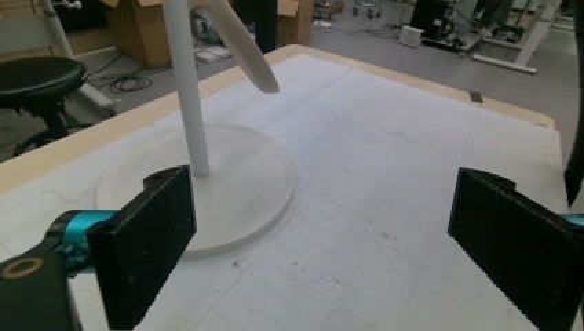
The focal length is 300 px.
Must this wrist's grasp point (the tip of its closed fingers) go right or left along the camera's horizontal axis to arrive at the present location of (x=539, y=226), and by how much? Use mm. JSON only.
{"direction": "right", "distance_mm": 42}

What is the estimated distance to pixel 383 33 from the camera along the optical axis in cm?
311.2

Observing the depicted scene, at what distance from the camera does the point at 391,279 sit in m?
0.260

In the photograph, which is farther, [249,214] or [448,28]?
[448,28]

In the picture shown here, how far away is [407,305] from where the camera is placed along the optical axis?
24.2 cm

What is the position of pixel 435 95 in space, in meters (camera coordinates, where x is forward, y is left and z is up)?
(0.558, -0.269, 0.131)

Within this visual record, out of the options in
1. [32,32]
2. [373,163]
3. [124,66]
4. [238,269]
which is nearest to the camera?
[238,269]

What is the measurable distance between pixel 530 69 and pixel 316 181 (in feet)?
10.128

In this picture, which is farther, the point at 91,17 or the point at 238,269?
the point at 91,17

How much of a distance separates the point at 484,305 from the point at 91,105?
1.875 metres

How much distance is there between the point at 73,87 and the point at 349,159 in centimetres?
100.6

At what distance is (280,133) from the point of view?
0.423m

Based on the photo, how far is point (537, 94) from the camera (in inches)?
86.58

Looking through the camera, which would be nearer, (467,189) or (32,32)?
(467,189)

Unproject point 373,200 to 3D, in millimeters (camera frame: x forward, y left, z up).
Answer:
(333, -91, -39)

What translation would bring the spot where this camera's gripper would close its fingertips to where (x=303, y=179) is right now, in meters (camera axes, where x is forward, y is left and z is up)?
(0.238, -0.004, -0.009)

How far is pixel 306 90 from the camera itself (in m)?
0.535

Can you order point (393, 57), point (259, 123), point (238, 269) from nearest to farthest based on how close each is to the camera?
point (238, 269) → point (259, 123) → point (393, 57)

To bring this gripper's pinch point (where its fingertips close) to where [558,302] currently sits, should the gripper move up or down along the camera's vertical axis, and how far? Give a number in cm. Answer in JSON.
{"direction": "down", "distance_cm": 1.9}

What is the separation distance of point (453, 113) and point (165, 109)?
1.559 feet

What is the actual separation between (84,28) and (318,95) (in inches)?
94.79

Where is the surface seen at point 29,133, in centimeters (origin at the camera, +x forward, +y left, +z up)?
(146.0, 129.3, 16.0)

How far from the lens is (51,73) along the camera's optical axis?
0.959 m

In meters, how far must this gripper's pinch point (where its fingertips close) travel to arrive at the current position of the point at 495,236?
0.058

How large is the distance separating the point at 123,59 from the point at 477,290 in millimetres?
2500

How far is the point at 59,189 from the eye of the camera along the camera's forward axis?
314 millimetres

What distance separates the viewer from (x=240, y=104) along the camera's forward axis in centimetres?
48.0
